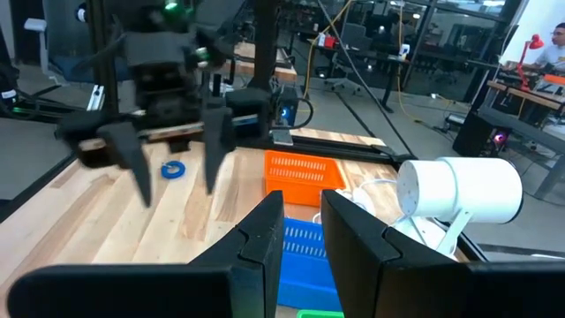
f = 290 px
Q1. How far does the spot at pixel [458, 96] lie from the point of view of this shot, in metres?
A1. 4.265 m.

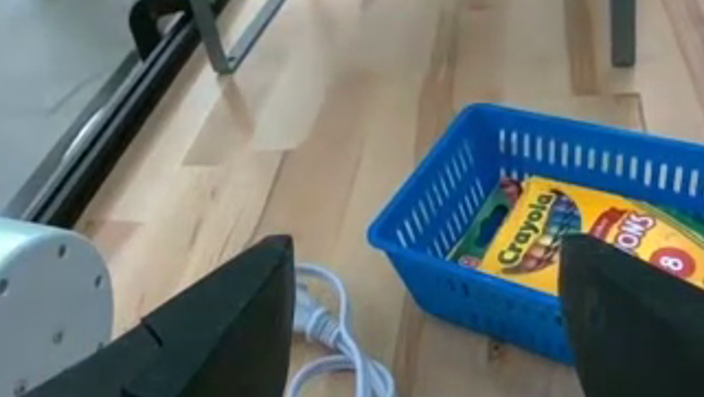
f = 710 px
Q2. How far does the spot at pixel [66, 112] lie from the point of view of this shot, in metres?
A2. 2.386 m.

